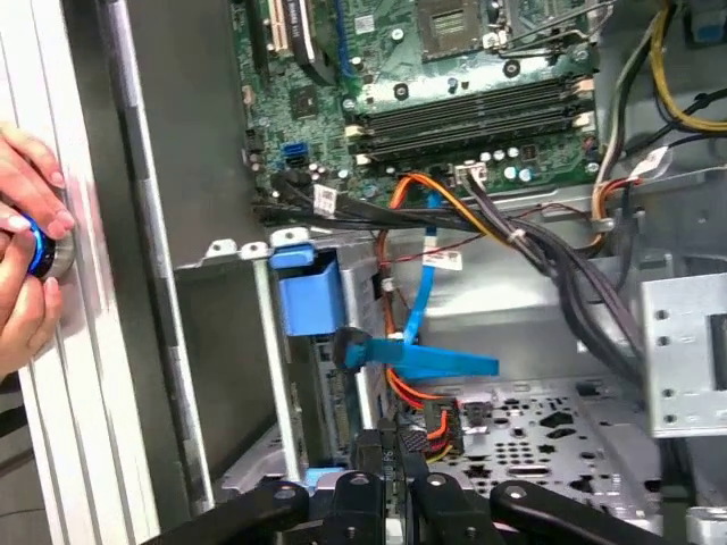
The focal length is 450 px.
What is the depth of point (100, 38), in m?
0.191
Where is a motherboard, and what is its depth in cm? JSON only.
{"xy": [367, 91], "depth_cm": 32.5}
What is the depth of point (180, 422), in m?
0.209
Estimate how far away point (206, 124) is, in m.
0.280
